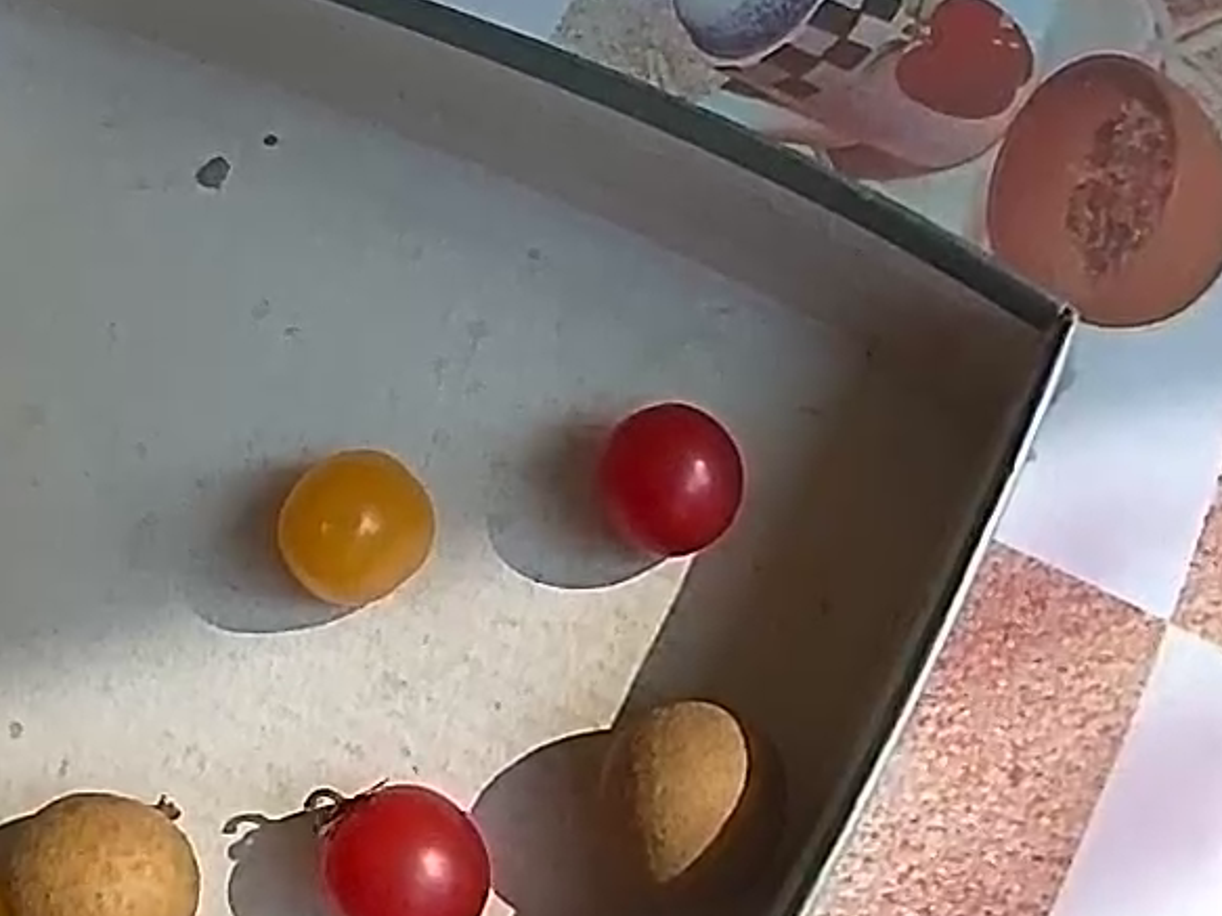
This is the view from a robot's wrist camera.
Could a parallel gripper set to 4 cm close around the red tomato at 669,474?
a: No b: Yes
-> b: Yes
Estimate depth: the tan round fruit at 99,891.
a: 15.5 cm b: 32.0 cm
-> a: 15.5 cm
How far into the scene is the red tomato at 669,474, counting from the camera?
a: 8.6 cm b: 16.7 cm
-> b: 16.7 cm
